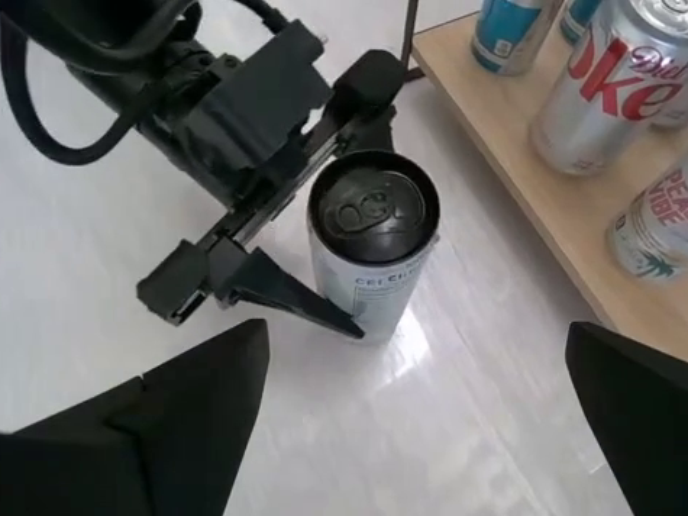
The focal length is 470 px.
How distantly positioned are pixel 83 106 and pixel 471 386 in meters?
0.381

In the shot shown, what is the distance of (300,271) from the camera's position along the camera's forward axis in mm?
342

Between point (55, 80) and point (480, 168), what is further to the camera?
point (55, 80)

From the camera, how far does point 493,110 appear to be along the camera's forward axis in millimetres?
347

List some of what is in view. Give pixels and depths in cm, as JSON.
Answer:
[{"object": "can", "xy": [372, 239], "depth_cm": 18.4}]

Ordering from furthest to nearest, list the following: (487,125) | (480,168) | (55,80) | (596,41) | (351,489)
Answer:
(55,80) → (480,168) → (487,125) → (351,489) → (596,41)

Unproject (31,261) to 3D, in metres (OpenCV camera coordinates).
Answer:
(-0.222, 0.003, 0.348)

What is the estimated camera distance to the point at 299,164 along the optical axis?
0.233 metres

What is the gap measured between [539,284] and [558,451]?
0.377ft

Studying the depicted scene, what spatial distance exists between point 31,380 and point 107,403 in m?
0.303

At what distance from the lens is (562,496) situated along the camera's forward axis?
28.0cm

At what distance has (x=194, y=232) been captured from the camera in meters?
0.357

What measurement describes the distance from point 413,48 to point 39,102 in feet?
1.027

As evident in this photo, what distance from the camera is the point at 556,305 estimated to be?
0.330m

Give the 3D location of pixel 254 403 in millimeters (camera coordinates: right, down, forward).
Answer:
(-18, 30, 98)

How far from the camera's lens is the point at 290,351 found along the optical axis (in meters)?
0.319

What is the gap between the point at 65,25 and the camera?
0.531ft

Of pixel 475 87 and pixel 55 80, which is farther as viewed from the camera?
pixel 55 80
